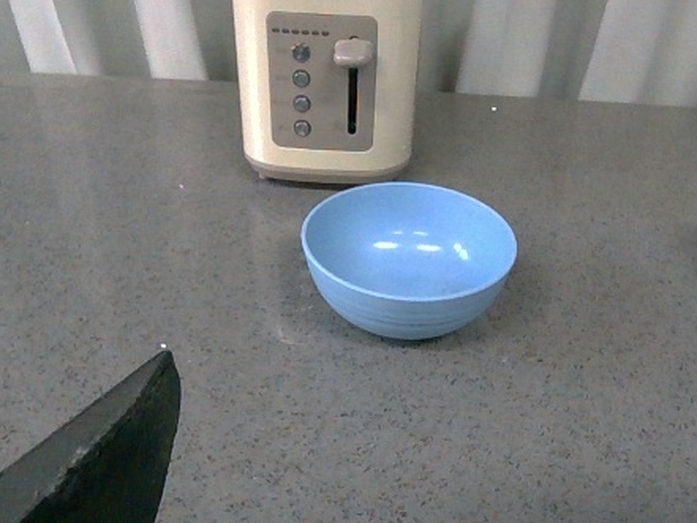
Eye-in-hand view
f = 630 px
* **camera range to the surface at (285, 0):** 47 centimeters
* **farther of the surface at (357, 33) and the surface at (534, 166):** The surface at (534, 166)
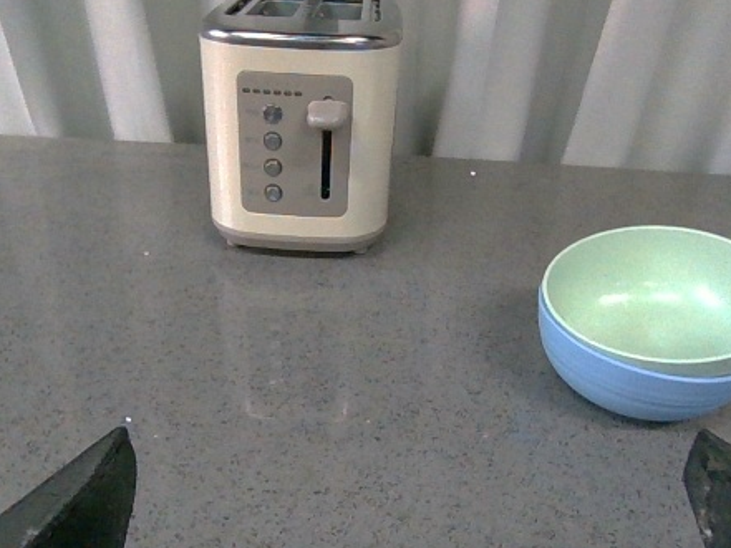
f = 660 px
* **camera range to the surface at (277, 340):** 46 centimeters
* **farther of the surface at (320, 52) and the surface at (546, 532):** The surface at (320, 52)
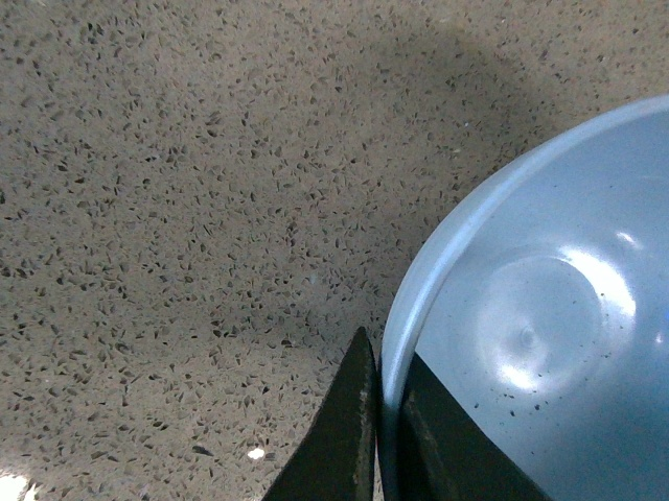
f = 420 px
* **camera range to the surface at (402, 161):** 16 centimeters
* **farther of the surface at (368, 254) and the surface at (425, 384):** The surface at (368, 254)
